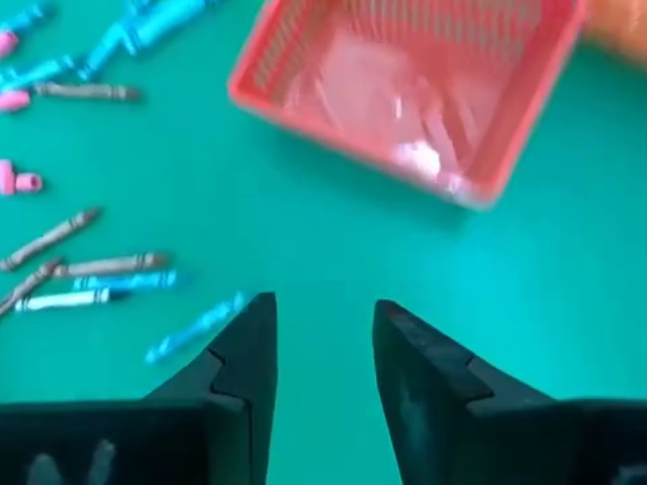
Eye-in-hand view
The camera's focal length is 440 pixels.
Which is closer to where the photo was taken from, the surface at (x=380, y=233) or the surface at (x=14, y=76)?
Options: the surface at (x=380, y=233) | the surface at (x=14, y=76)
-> the surface at (x=380, y=233)
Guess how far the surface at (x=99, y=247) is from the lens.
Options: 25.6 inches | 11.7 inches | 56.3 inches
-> 11.7 inches
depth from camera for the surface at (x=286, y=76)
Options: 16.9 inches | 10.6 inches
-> 10.6 inches
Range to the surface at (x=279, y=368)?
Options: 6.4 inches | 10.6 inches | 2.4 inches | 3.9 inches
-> 10.6 inches
